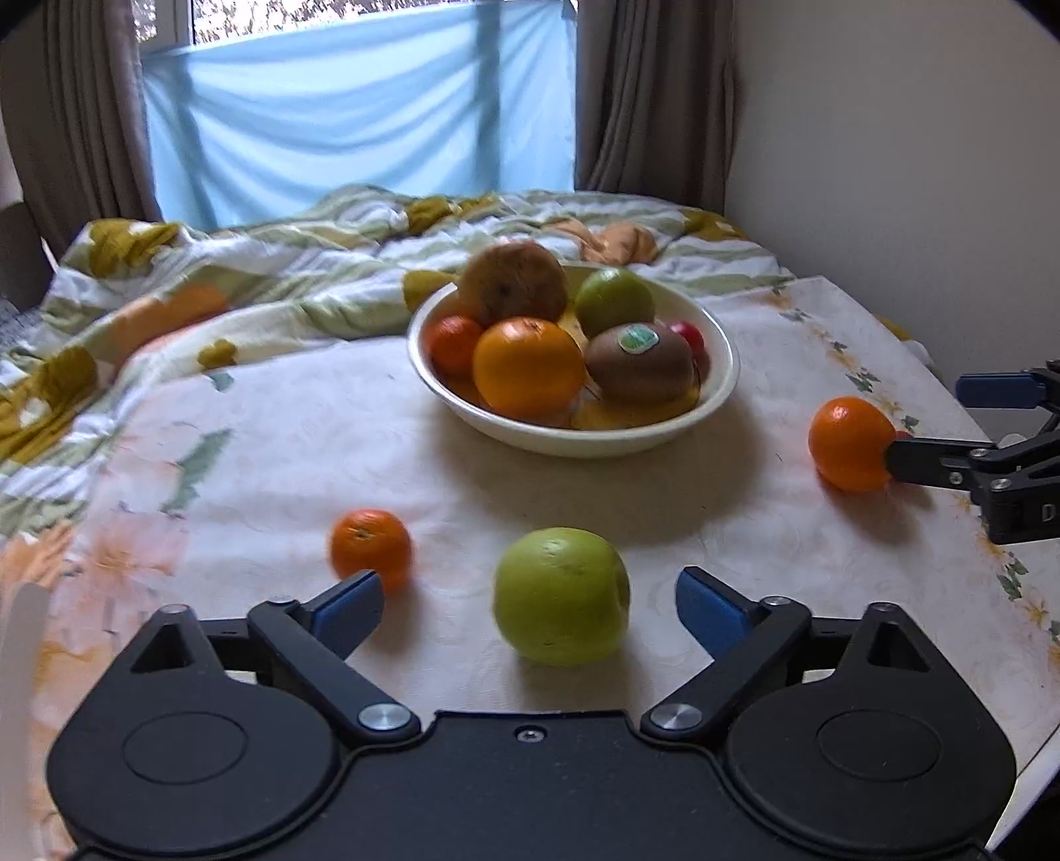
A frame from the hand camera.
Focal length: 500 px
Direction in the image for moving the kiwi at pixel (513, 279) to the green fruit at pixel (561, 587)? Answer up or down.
down

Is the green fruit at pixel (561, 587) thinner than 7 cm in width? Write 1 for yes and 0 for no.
1

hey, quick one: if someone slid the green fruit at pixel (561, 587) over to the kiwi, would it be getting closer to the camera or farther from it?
farther

